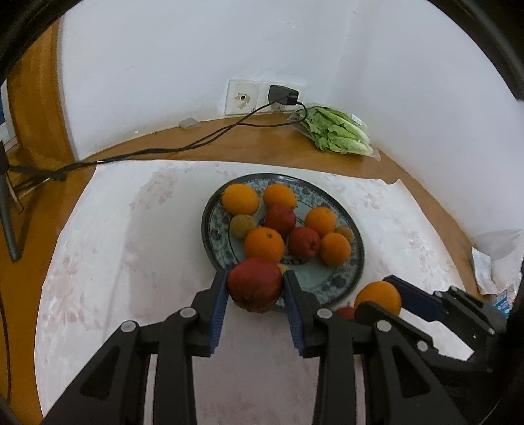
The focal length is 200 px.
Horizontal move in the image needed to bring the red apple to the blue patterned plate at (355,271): right.
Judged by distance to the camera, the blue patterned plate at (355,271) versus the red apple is farther.
